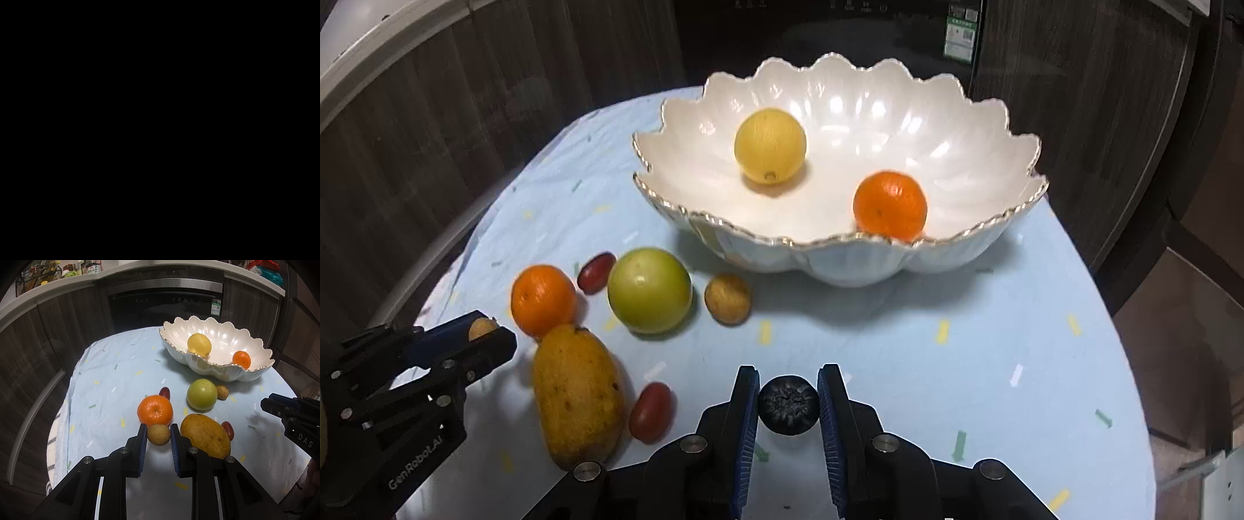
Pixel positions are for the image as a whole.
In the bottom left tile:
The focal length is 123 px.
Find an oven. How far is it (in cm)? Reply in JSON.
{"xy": [164, 308], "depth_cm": 48.5}
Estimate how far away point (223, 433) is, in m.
0.12
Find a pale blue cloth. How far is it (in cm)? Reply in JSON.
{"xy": [112, 384], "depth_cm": 22.8}
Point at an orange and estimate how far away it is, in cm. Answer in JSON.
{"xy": [155, 410], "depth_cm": 14.7}
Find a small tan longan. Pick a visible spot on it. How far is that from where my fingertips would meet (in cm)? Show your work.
Where the fingertips would meet: at (157, 428), depth: about 13.1 cm
Small tan longan: at (159, 435), depth: about 10.4 cm
Forward = object depth - fingertip depth = 10.4 - 13.1 = -2.7 cm
Right of the fingertips: about 0.1 cm
Down from the fingertips: about 0.0 cm
Total distance = sqrt(forward^2 + right^2 + down^2) = sqrt((-2.7)^2 + 0.1^2 + 0.0^2) = 2.7 cm
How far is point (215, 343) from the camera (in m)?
0.32
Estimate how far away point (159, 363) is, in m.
0.27
